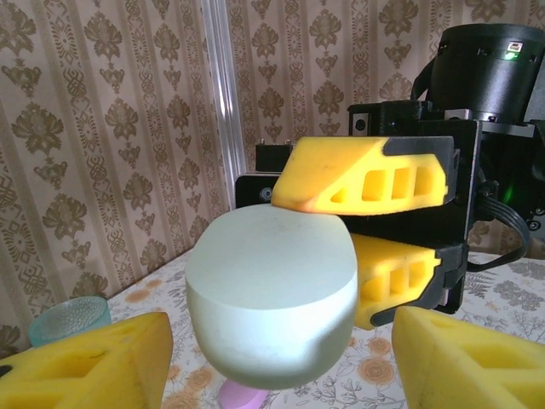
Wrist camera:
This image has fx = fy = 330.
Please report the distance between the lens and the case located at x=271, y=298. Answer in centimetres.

Estimated at 6.1 cm.

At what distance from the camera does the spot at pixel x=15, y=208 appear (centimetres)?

45.6 cm or so.

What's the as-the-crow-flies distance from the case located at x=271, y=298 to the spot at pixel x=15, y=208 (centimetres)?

approx 53.5 cm

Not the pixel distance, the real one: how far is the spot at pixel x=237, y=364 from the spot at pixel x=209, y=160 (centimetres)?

76.8 cm or so.

